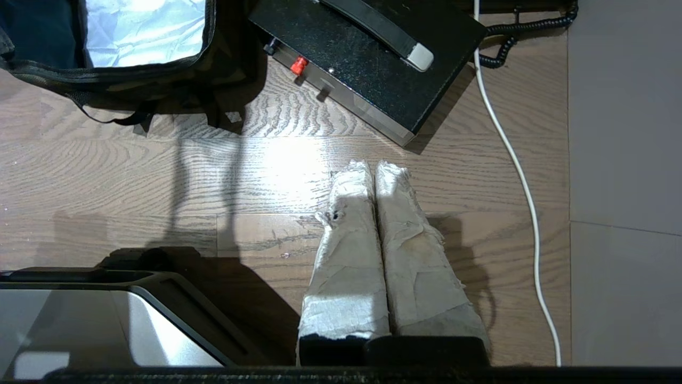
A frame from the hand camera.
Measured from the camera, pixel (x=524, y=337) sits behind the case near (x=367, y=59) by 15.9cm.
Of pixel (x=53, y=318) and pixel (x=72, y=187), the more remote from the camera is pixel (x=72, y=187).
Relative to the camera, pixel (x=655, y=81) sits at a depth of 39.0cm.
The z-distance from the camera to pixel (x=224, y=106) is 58.1cm.
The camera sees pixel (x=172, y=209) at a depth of 59.2cm.
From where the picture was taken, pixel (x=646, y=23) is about 39.9cm away.
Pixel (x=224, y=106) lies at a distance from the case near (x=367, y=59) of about 27.7cm.
